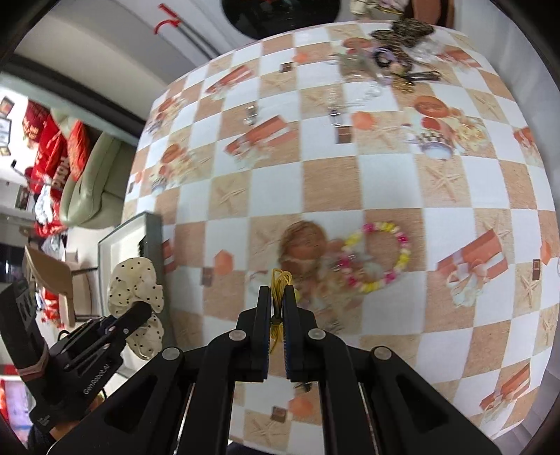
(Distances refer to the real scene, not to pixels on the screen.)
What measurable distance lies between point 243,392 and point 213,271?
0.167 m

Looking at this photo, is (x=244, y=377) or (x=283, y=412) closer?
(x=244, y=377)

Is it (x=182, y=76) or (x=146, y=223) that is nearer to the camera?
(x=146, y=223)

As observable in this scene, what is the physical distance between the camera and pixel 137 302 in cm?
16.5

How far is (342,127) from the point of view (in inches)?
8.84

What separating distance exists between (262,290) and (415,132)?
23.9 centimetres

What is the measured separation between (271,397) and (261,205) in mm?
235

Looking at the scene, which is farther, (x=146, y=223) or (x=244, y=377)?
(x=146, y=223)

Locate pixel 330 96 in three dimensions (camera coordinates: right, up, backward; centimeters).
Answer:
(7.5, 19.1, -23.6)

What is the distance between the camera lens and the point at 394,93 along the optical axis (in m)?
0.201

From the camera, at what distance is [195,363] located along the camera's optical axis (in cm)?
6.4

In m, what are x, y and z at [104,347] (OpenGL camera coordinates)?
(-0.137, -0.087, -0.116)

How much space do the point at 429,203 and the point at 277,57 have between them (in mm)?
337

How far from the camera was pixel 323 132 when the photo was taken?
0.765 ft

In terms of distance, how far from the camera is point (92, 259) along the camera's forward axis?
1.556 metres

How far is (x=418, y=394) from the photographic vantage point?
4.1 cm

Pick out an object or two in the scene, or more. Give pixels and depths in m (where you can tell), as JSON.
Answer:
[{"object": "scrunchie", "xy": [134, 286], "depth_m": 0.166}, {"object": "yellow hair tie", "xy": [280, 280]}]

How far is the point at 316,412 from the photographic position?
0.611 feet
